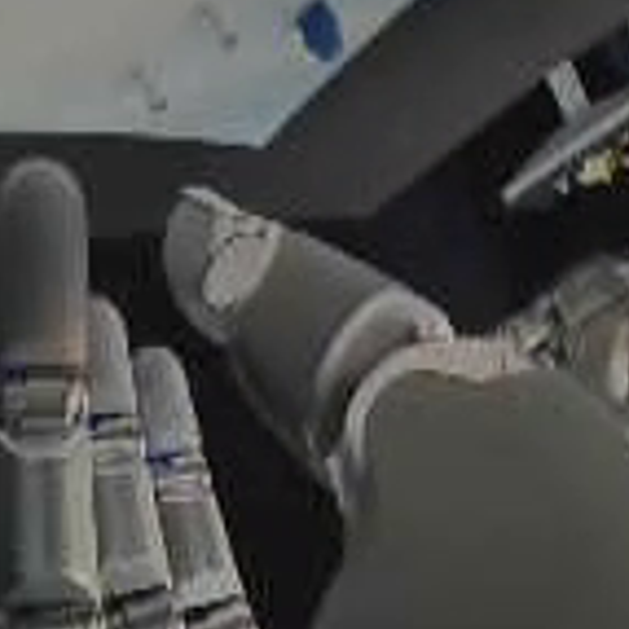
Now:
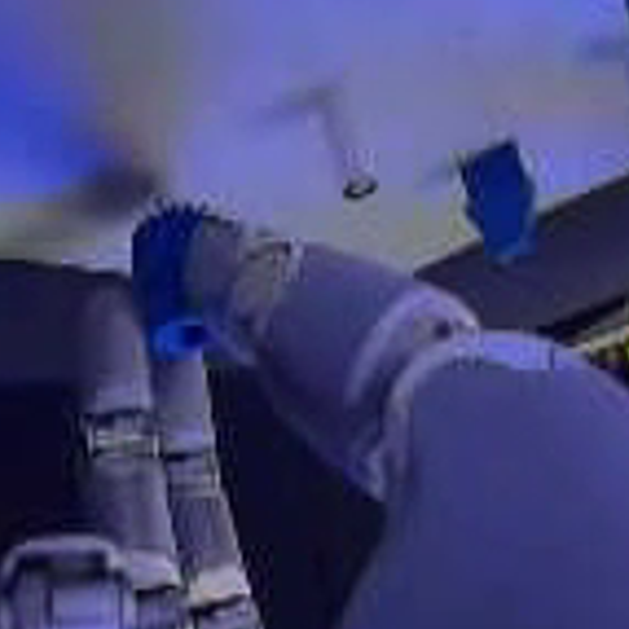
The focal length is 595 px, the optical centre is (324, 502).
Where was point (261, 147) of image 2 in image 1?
[183, 42]
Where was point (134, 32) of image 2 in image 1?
[122, 5]
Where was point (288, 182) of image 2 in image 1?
[201, 58]
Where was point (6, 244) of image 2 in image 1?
[66, 123]
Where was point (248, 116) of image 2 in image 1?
[174, 28]
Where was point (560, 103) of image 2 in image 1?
out of view
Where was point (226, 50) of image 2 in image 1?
[158, 2]
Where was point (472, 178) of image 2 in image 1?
[303, 26]
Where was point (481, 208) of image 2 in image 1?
[310, 40]
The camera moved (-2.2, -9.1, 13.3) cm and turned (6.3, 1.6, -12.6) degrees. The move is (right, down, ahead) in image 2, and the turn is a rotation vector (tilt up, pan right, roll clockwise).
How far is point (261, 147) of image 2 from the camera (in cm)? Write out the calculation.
In image 1: (183, 42)
Lens distortion: too large to triangulate
Estimated depth ≈ 12.7 cm
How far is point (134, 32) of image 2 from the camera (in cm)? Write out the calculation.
In image 1: (122, 5)
Lens distortion: too large to triangulate
Estimated depth ≈ 8.0 cm
